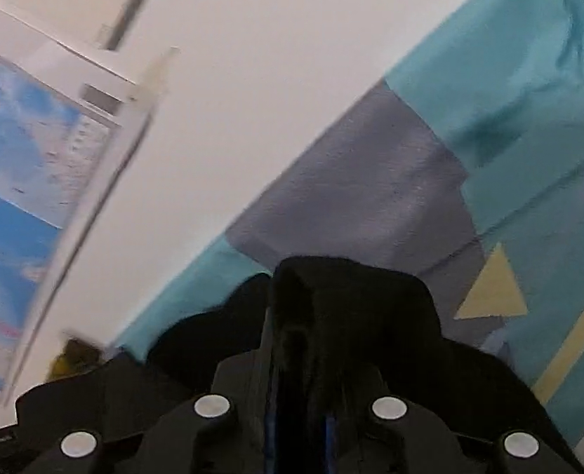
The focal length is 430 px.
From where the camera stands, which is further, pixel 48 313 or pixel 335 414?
pixel 48 313

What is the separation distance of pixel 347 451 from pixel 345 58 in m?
0.212

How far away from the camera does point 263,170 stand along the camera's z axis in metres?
0.292

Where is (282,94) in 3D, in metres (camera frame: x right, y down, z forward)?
(-0.006, -0.085, 0.249)

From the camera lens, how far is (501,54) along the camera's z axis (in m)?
0.206

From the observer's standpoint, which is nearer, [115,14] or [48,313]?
[115,14]

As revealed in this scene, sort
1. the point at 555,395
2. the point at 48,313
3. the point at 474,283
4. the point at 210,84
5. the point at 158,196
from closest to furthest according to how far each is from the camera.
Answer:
the point at 555,395 → the point at 474,283 → the point at 210,84 → the point at 158,196 → the point at 48,313

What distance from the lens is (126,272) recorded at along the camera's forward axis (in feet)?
1.248

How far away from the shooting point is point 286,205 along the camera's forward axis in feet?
0.975

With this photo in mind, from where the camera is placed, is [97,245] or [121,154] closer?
[121,154]

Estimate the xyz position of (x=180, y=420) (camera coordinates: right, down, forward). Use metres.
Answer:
(-0.021, 0.035, 0.075)

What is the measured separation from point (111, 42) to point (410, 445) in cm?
24.4

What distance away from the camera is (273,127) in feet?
0.875

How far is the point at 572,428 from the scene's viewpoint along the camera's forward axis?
0.121 m

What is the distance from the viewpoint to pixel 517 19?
0.192 metres

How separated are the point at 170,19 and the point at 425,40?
0.465ft

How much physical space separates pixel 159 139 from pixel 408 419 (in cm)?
24.6

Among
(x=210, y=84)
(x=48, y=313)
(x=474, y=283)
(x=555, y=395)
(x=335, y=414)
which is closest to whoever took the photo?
(x=335, y=414)

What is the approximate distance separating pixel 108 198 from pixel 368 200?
193mm

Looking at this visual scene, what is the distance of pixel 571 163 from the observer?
157 mm

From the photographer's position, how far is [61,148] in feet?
0.890

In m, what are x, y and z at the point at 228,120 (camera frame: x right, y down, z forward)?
(-0.040, -0.073, 0.262)
